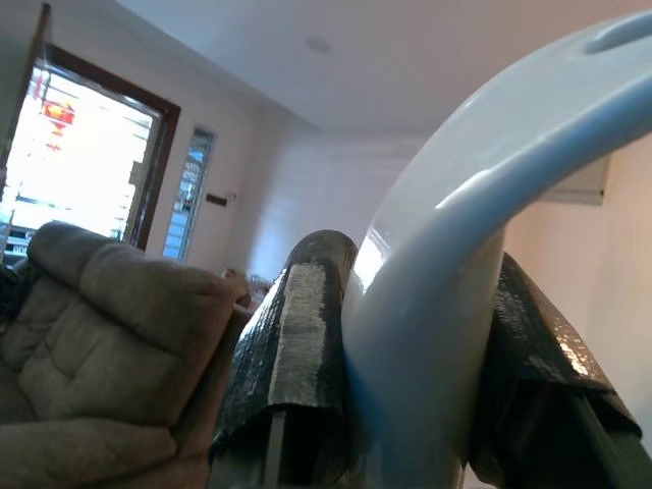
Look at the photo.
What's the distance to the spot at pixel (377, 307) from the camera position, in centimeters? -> Estimated at 5.6 cm.
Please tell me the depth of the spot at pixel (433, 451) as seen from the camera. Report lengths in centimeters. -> I'd say 6.0 cm.
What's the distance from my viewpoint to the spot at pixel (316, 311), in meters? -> It's 0.063 m away.
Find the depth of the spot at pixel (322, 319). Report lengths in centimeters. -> 6.2 cm from the camera.
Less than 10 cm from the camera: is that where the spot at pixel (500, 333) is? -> yes
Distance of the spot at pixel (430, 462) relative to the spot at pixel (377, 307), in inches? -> About 1.0 in, straight-line.
